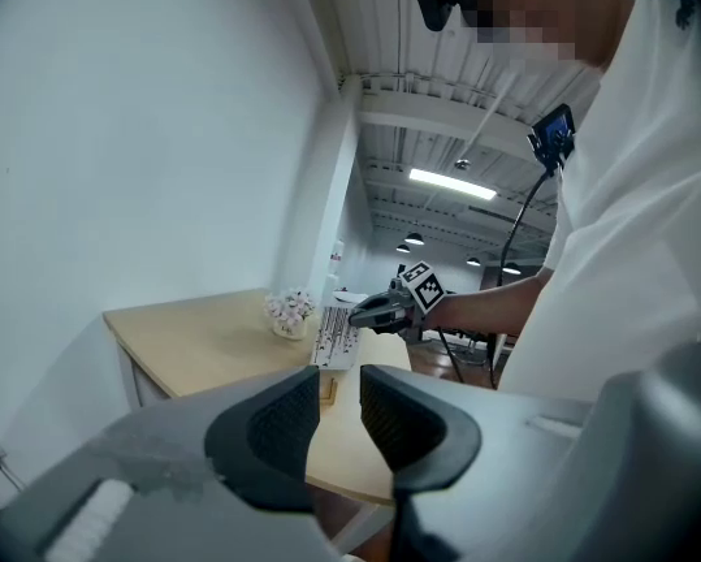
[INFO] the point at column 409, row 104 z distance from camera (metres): 1.51
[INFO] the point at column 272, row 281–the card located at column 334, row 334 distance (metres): 1.12
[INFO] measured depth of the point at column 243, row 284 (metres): 1.07
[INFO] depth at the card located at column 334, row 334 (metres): 0.40
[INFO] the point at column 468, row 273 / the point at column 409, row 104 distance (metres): 3.62
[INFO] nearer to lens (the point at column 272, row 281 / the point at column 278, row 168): point at column 278, row 168
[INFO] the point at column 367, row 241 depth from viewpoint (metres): 4.23
